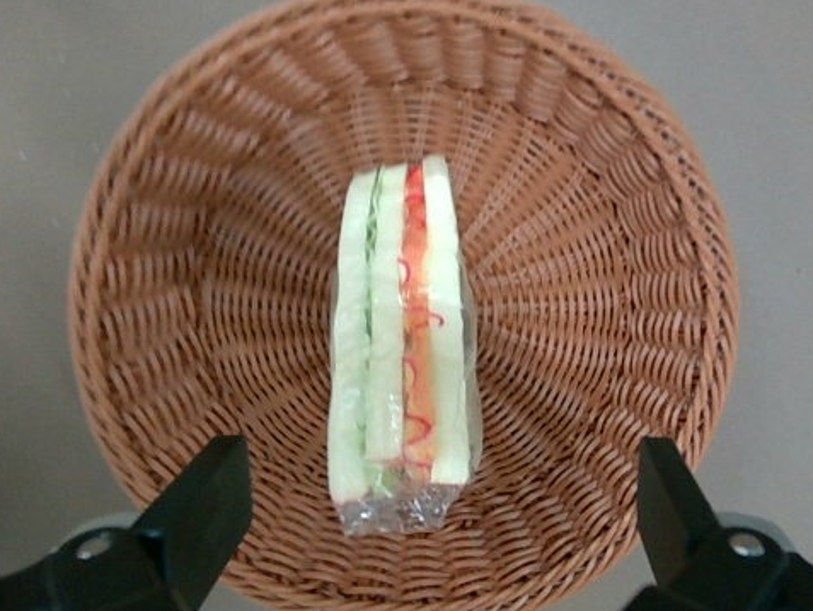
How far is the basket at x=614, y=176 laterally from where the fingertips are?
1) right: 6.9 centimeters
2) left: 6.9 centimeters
1
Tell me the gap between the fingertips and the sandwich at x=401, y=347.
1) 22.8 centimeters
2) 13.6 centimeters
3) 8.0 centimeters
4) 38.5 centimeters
3
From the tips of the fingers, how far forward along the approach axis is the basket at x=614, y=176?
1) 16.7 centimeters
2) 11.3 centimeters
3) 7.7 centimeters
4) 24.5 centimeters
1
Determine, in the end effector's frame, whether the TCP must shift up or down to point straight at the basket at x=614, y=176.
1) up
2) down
1
